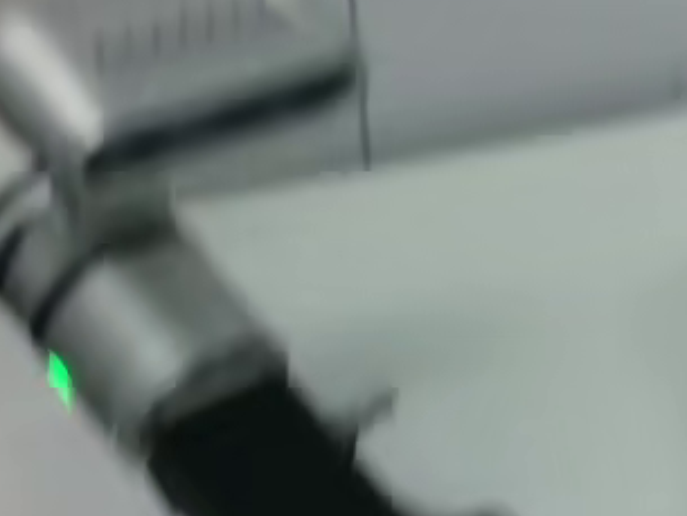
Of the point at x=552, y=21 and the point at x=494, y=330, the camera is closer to the point at x=494, y=330.
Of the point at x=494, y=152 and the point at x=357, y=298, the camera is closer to the point at x=357, y=298.
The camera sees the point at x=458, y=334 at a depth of 63 centimeters.
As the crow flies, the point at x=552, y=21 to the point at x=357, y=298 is 22 centimeters.
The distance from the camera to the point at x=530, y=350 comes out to 61 centimeters.
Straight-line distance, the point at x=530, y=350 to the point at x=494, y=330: 2 centimeters.
